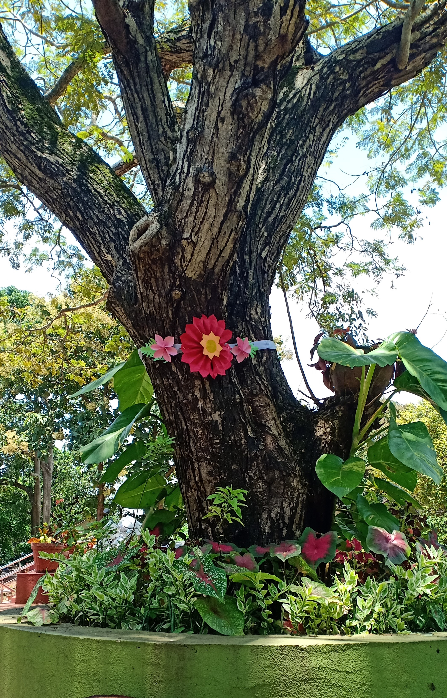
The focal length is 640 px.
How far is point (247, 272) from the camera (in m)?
3.495
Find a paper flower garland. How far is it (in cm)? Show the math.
Location: (205, 347)
Endpoints: (139, 349), (275, 347)
Apparent span = √((275 - 139)² + (349 - 347)²) = 136 px
Physical span ≈ 65.6 cm
Distance = focal length · physical span / apparent span = 640 · 65.6 / 136 = 308.7 cm
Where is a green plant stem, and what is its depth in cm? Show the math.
Location: (361, 405)
Endpoints: (351, 455), (371, 364)
Apparent span = √((371 - 351)² + (455 - 364)²) = 93 px
Physical span ≈ 46.5 cm
Distance = focal length · physical span / apparent span = 640 · 46.5 / 93 = 320.0 cm
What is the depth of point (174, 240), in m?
3.021
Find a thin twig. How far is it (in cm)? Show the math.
Location: (295, 343)
Endpoints: (278, 268), (316, 403)
Apparent span = √((316 - 278)² + (403 - 268)²) = 140 px
Physical span ≈ 77.0 cm
Distance = focal length · physical span / apparent span = 640 · 77.0 / 140 = 352.0 cm
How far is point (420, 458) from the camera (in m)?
2.769
